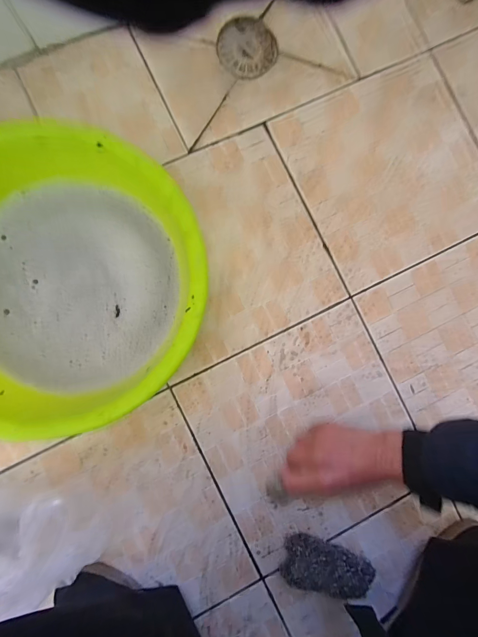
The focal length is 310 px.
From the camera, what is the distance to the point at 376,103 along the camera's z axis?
1.641ft

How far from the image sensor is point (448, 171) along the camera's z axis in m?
0.50

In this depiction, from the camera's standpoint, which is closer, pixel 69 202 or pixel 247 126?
pixel 69 202

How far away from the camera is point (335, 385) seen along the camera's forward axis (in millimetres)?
470

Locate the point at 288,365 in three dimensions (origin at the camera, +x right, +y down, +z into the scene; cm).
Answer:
(7.4, 7.1, 46.4)

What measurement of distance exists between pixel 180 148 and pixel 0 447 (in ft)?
1.66

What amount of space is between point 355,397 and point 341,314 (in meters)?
0.13

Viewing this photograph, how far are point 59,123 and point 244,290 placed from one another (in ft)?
0.97

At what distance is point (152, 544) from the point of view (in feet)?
1.44

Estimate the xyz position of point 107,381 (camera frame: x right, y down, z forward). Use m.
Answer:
(-0.171, 0.081, 0.401)

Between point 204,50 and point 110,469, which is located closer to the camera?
point 110,469

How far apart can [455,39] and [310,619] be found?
93.9 centimetres

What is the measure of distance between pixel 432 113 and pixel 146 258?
1.695 feet

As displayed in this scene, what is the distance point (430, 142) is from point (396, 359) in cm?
35.6

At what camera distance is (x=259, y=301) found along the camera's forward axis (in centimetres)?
46.5

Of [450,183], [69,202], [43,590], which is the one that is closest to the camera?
[43,590]

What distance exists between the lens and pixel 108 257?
0.41 meters

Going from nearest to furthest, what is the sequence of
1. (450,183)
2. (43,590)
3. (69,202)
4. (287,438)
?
1. (43,590)
2. (69,202)
3. (287,438)
4. (450,183)

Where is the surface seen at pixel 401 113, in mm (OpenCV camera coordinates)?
(263, -331, 501)

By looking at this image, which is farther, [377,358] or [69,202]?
[377,358]

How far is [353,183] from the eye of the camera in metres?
0.49

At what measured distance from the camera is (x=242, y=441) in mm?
453

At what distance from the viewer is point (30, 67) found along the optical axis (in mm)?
462
